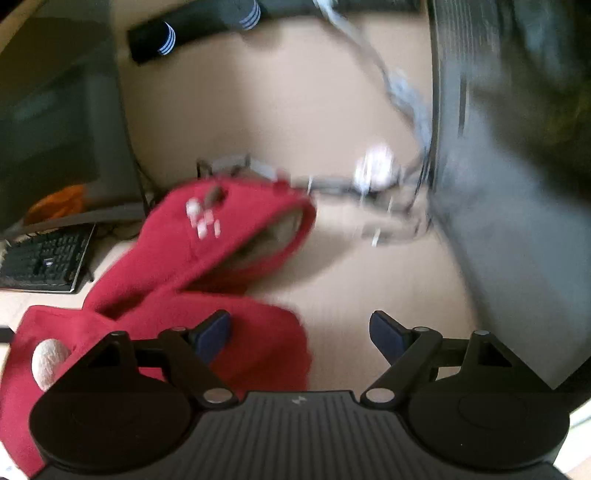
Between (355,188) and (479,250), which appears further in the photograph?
(355,188)

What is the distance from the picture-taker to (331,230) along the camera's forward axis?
1.255 feet

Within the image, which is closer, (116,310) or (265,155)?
(116,310)

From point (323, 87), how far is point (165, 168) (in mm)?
336

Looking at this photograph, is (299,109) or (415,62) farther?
(299,109)

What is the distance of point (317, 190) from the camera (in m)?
0.463

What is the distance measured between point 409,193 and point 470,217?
15.9 cm

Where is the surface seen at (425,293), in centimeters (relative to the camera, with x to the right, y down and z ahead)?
(14.3, 4.6, 26.8)

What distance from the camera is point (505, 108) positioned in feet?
0.520

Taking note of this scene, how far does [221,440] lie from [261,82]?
46.3cm

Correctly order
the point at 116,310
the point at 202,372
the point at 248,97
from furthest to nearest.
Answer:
the point at 248,97
the point at 116,310
the point at 202,372

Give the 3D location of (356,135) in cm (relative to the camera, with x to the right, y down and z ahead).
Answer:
(10.8, -18.6, 41.8)

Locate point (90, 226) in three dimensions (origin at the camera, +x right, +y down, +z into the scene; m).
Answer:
(-0.360, -0.043, 0.406)

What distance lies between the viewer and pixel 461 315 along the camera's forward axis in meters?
0.236

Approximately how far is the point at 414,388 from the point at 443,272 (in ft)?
0.878

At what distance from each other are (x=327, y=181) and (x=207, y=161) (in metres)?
0.223

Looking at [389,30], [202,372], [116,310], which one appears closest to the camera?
[202,372]

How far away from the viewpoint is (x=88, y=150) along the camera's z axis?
284 mm

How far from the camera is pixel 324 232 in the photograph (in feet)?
1.254

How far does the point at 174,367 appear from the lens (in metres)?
0.069

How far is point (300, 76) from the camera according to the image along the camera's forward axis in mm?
375

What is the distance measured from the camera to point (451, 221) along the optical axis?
0.318 metres

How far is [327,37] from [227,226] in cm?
33.4
